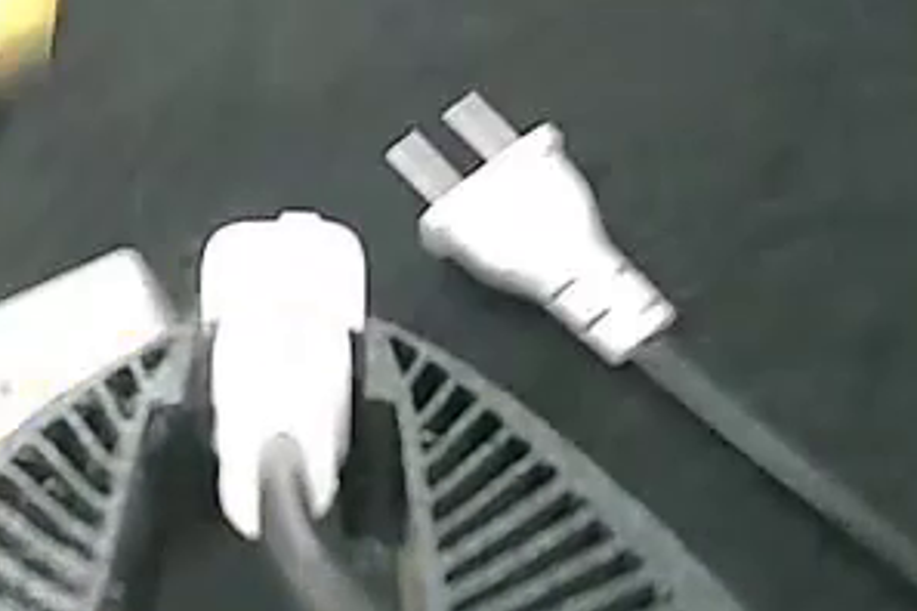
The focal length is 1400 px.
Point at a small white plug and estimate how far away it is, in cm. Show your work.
Pixel: (520, 223)
Endpoints: (472, 274), (594, 195)
Span in pixels = √((594 - 472)² + (274 - 195)²) = 145 px
Real span ≈ 2.3 cm
Distance = focal length × real span / span in pixels = 1400 × 2.3 / 145 = 22.2 cm
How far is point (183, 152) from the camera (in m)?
0.248
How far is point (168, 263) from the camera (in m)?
0.236
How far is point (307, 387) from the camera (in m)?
0.118
